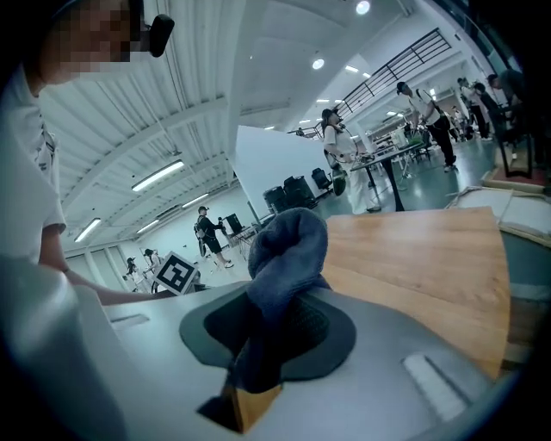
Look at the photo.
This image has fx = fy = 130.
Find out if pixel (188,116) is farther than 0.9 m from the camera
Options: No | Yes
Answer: Yes
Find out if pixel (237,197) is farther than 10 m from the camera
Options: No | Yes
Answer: No
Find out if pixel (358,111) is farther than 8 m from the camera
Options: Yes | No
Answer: No
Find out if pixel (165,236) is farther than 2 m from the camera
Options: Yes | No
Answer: Yes
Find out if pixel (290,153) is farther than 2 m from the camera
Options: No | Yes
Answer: Yes
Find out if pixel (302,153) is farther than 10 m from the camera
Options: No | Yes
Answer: No
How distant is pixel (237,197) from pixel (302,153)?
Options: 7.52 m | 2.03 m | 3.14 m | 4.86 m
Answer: 3.14 m
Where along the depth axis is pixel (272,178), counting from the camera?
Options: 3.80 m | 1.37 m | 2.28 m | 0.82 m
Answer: 3.80 m
